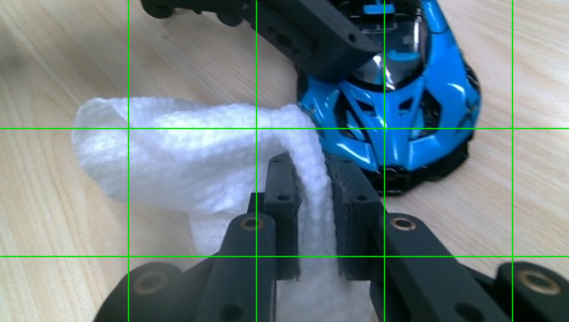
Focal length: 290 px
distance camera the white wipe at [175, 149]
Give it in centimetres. 9.2
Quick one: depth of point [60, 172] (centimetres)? 13.8
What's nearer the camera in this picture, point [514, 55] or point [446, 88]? point [446, 88]
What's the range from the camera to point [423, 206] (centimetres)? 10.9
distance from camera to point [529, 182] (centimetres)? 10.8
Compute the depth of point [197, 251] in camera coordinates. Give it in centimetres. 9.9
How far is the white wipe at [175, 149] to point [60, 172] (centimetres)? 8.7
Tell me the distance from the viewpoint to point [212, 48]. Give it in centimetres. 16.7
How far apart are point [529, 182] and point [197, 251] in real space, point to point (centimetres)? 12.4
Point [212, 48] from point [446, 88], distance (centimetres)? 12.4
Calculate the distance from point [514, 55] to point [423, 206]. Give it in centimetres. 9.3
